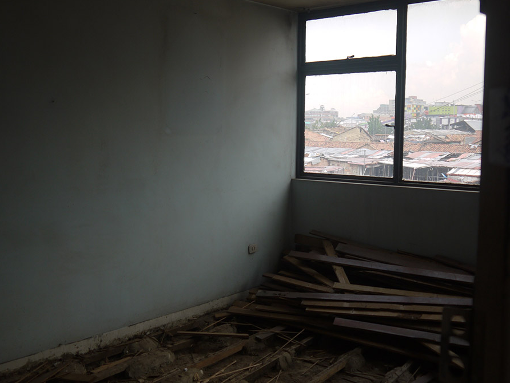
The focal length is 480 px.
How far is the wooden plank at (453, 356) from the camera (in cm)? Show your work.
Edge pixels: (423, 342), (464, 368)
Real span ≈ 36.3 cm
Span in pixels = √((464 − 423)² + (368 − 342)²) = 49 px
Distance from the camera = focal length × real span / span in pixels = 480 × 36.3 / 49 = 355.6 cm
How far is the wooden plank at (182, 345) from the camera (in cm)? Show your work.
Edge pixels: (167, 348), (193, 339)
Real span ≈ 23.7 cm
Span in pixels = √((193 − 167)² + (348 − 339)²) = 28 px
Distance from the camera = focal length × real span / span in pixels = 480 × 23.7 / 28 = 406.3 cm
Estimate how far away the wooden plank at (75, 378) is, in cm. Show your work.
Edge pixels: (57, 378), (93, 378)
Real span ≈ 25.6 cm
Span in pixels = 93 − 57 = 36 px
Distance from the camera = focal length × real span / span in pixels = 480 × 25.6 / 36 = 341.3 cm
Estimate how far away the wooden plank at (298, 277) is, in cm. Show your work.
Edge pixels: (276, 273), (315, 282)
Real span ≈ 42.6 cm
Span in pixels = √((315 − 276)² + (282 − 273)²) = 40 px
Distance from the camera = focal length × real span / span in pixels = 480 × 42.6 / 40 = 511.2 cm
